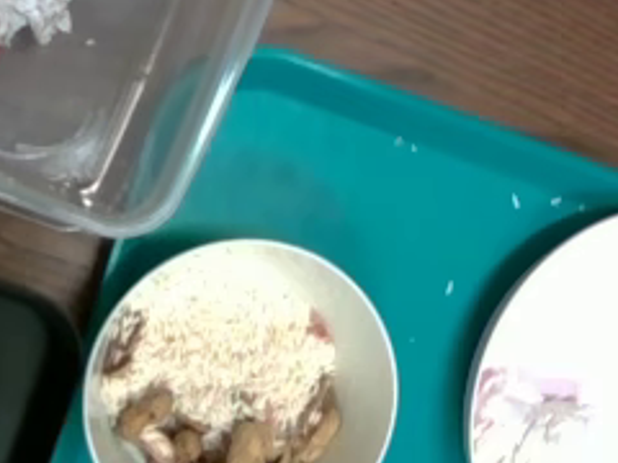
**need distance pixel (x=598, y=417) to pixel (x=320, y=299)
(Unit: cm) Format: JSON**
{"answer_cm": 15.8}

**need distance pixel (x=436, y=281) to pixel (x=384, y=132)
(Unit: cm) Format: JSON**
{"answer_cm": 7.0}

**need distance pixel (x=608, y=117) to pixel (x=338, y=119)
(Unit: cm) Format: JSON**
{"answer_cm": 13.3}

**Could you estimate how far pixel (x=598, y=417) is from the camera, in cm? Format: JSON**
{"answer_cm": 41.5}

**i need the depth for pixel (x=384, y=132)
(Unit: cm) Format: JSON**
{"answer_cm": 37.0}

**Out of pixel (x=608, y=117) and pixel (x=320, y=299), which one is the farther away? Format: JSON**
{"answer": "pixel (x=608, y=117)"}

**In this picture, how far from the camera is pixel (x=189, y=214), in cm? Format: JSON**
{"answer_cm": 34.2}

**How much distance separates the camera from pixel (x=436, y=281), in cm? Format: JSON**
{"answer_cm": 38.4}

